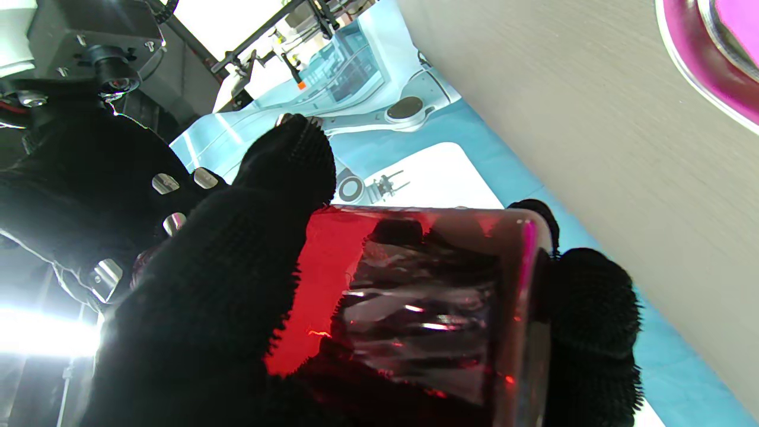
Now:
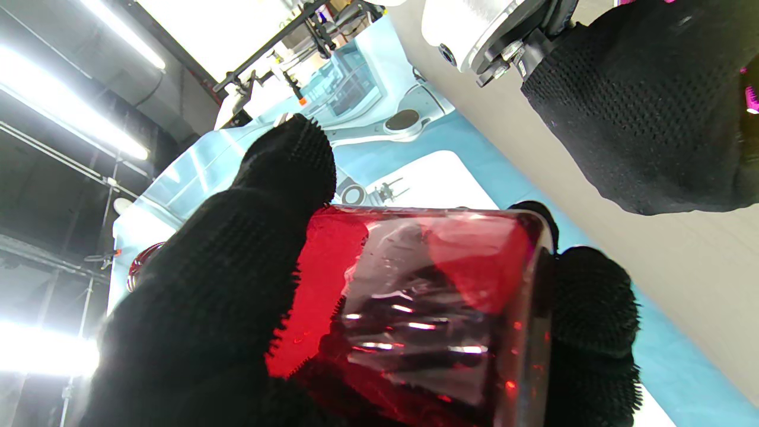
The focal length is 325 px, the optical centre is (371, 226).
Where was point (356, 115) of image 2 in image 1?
[356, 101]
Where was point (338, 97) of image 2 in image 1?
[339, 82]
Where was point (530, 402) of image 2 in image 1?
on the gripper
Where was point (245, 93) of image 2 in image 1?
[244, 74]
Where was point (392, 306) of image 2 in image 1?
moved
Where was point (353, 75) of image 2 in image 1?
[355, 58]
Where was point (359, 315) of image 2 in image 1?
moved
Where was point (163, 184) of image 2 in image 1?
hidden
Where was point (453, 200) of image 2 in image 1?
[453, 194]
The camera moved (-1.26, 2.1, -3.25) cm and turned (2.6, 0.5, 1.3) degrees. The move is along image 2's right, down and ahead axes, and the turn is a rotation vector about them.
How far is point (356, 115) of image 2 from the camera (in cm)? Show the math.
Same point in image 1: (356, 101)
Lens distortion: small
Without the rotation = (356, 101) rotated by (-2.6, -0.5, -1.3) degrees = (351, 118)
Parallax in x = 351 − 356 = -5 px, too small to triangulate
Estimated depth ≈ 95.9 cm
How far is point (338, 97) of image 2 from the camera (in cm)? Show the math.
Same point in image 1: (339, 82)
Lens distortion: small
Without the rotation = (339, 82) rotated by (-2.6, -0.5, -1.3) degrees = (334, 100)
Parallax in x = 334 − 338 = -4 px, too small to triangulate
Estimated depth ≈ 99.4 cm
